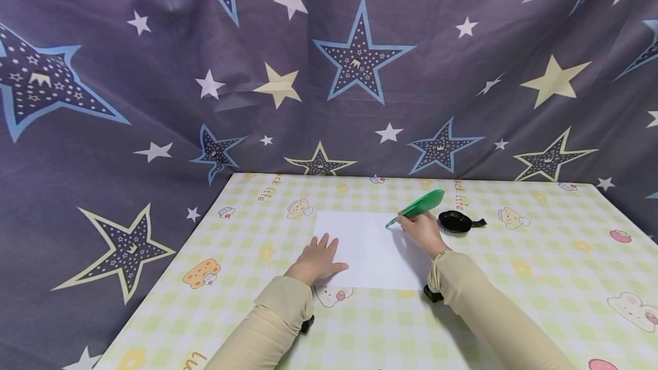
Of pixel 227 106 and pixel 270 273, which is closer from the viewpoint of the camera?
pixel 270 273

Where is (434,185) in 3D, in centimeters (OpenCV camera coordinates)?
(29.3, 0.1, 70.2)

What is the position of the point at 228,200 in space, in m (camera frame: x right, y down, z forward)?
(-0.267, 0.046, 0.698)

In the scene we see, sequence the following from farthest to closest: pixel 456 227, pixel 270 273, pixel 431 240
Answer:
1. pixel 456 227
2. pixel 270 273
3. pixel 431 240

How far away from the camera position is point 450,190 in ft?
2.253

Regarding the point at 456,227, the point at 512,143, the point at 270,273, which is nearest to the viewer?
the point at 270,273

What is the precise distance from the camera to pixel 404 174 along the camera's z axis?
0.741 meters

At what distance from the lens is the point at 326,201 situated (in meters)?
0.674

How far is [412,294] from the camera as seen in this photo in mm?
460

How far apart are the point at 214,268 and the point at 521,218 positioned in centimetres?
70.0

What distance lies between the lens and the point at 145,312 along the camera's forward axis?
464mm

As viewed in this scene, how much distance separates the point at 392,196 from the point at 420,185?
0.095m

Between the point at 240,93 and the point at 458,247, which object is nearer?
the point at 458,247

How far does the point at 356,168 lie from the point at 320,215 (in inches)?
7.48

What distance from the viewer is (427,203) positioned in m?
0.474

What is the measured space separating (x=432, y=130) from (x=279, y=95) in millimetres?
378

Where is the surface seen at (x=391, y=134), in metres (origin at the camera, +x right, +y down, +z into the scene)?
(0.149, -0.134, 0.611)

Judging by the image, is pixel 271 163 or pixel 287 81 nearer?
pixel 287 81

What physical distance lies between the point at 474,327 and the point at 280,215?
17.88 inches

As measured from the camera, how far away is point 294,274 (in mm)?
403

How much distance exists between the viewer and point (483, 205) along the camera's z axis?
63.2 centimetres

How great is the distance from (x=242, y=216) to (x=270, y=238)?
11.3 centimetres

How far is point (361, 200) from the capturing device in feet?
2.184
